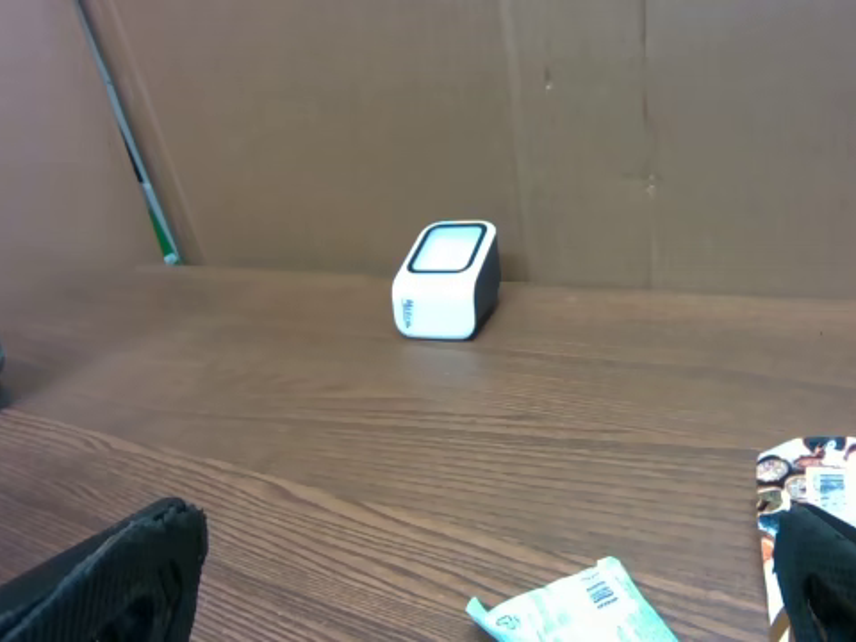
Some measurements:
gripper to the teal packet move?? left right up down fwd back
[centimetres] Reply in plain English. For the tool tip to get to the teal packet, move it 4.1 cm right, 16.1 cm down and 11.5 cm forward.
